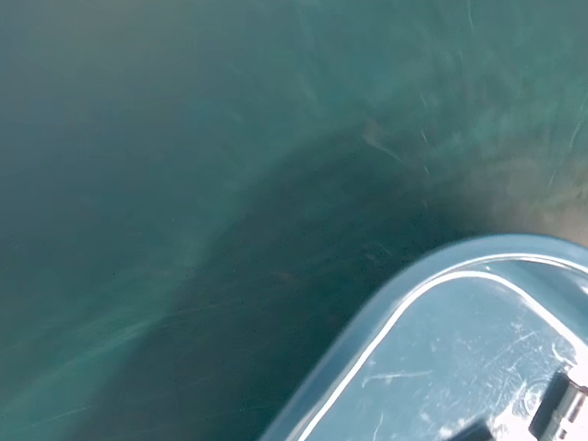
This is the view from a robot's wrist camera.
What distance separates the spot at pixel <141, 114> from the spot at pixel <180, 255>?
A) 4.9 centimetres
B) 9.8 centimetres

A) 4.9 centimetres

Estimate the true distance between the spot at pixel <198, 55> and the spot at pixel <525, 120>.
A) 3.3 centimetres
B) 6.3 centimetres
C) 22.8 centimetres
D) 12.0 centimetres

D) 12.0 centimetres

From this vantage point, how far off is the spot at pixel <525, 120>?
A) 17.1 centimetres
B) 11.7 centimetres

A) 17.1 centimetres

